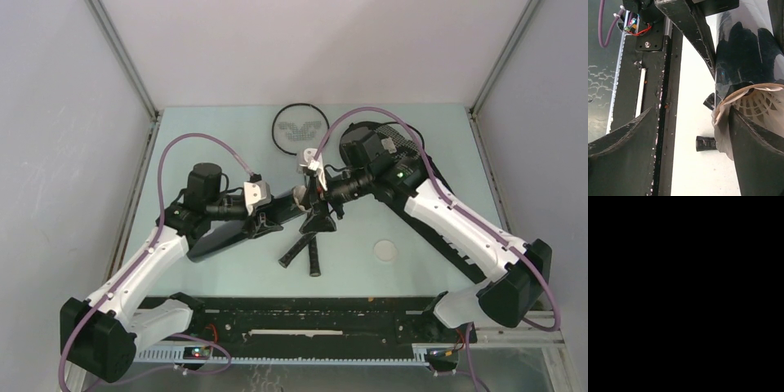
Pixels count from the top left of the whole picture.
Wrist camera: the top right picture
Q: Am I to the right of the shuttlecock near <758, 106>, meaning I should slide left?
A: no
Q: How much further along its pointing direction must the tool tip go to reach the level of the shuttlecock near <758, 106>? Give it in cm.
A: 1.6 centimeters
